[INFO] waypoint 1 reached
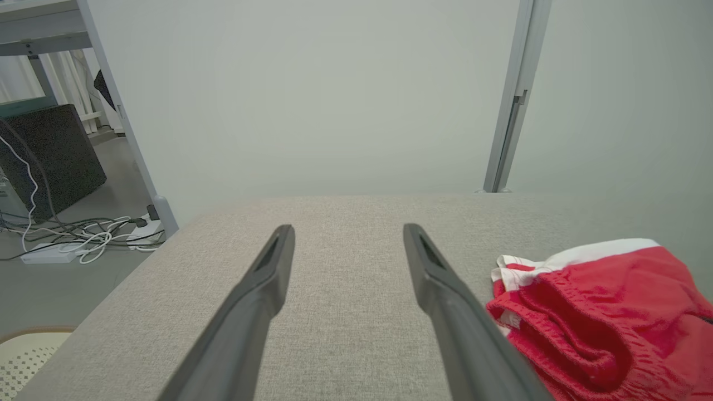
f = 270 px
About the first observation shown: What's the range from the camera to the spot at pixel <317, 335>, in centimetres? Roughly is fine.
Measured from the camera, the spot at pixel <317, 335> is 23 cm away.
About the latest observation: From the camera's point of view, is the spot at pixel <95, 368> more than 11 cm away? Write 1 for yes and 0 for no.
1
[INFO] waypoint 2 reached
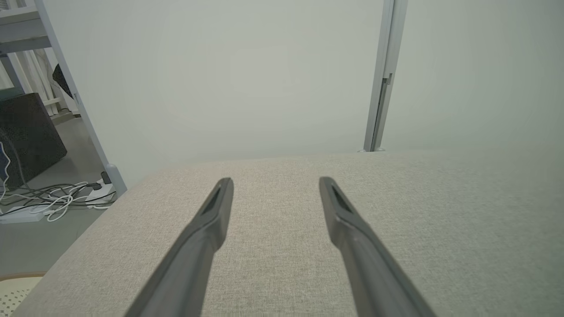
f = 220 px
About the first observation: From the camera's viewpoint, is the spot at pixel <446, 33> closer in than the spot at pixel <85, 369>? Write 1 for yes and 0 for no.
0
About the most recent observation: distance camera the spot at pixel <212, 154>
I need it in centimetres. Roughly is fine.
The camera sees the spot at pixel <212, 154> at a depth of 79 cm.
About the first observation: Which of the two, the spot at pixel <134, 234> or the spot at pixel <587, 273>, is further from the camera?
Ranking the spot at pixel <134, 234> and the spot at pixel <587, 273> by depth, the farther comes out as the spot at pixel <134, 234>.
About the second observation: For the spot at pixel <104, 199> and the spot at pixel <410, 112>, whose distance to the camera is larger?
Seen from the camera, of the spot at pixel <104, 199> and the spot at pixel <410, 112> the further one is the spot at pixel <104, 199>.
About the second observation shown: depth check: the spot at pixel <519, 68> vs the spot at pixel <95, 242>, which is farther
Of the pair the spot at pixel <519, 68> and the spot at pixel <95, 242>, the one farther out is the spot at pixel <519, 68>.
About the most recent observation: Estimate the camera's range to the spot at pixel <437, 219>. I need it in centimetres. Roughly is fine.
Relative to the camera, the spot at pixel <437, 219> sits at a depth of 28 cm.
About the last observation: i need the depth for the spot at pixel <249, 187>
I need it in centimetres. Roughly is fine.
The image puts the spot at pixel <249, 187> at a depth of 38 cm.
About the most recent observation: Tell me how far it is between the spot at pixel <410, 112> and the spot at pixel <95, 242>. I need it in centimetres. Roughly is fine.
In the real scene, the spot at pixel <410, 112> and the spot at pixel <95, 242> are separated by 90 cm, point to point.
